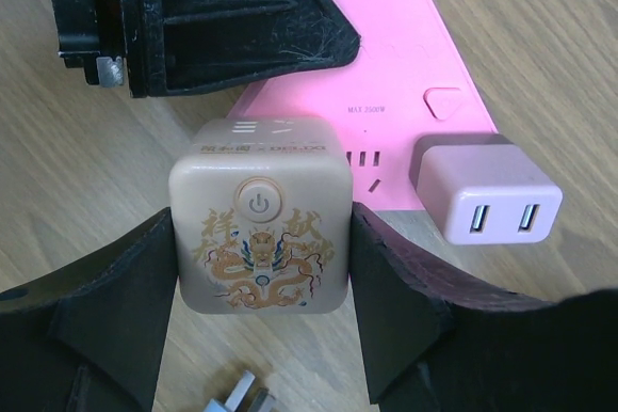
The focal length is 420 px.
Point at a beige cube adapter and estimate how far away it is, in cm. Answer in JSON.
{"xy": [261, 188], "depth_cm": 12.2}
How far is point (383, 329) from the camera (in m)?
0.098
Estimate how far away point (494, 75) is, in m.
0.230
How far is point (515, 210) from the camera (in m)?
0.144
